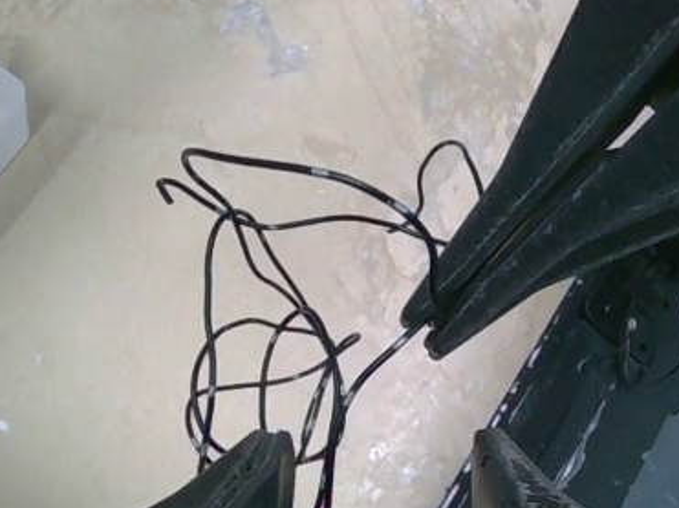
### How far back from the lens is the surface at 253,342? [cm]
about 46.8 centimeters

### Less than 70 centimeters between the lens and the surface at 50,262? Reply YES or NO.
YES

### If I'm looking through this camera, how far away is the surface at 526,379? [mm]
about 514 millimeters

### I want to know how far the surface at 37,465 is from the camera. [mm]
about 418 millimeters

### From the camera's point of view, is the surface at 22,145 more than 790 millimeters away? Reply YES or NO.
NO

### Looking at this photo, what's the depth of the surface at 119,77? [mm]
about 480 millimeters

